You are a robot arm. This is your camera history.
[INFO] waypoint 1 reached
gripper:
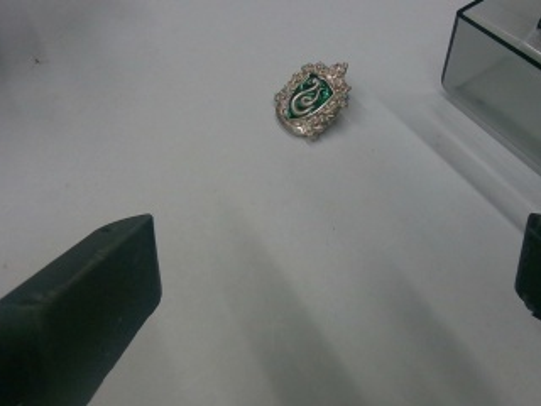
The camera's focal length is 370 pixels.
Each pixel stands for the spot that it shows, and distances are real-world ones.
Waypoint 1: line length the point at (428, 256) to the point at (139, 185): 129 mm.
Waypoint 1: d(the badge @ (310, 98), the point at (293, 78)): 17 mm.
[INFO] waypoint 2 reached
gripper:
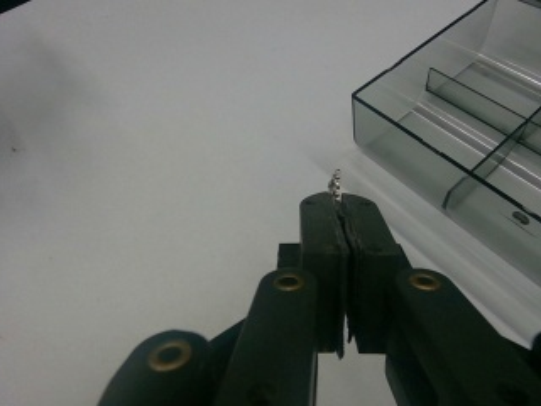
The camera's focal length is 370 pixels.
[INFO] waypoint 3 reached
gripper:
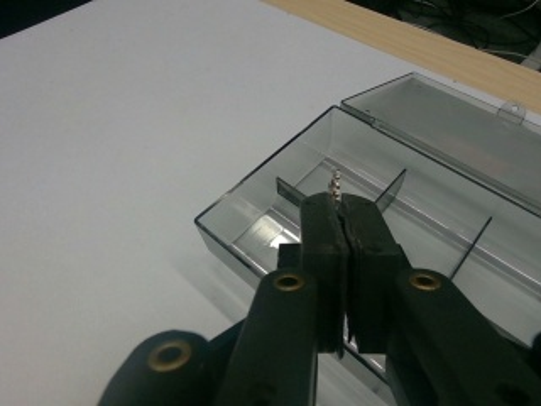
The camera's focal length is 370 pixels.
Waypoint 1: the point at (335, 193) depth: 152 mm.
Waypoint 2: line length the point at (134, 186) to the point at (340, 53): 169 mm.
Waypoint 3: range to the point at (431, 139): 279 mm.
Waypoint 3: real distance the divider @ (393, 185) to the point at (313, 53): 197 mm.
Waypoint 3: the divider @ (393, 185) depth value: 226 mm.
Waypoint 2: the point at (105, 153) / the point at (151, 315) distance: 122 mm.
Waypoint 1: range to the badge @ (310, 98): 166 mm.
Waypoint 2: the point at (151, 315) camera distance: 181 mm.
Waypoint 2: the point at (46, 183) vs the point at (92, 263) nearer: The point at (92, 263).
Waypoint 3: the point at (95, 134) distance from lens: 315 mm.
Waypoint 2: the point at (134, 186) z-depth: 229 mm.
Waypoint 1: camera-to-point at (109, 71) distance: 219 mm.
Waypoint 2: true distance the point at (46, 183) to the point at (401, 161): 217 mm.
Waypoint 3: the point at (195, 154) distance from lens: 291 mm.
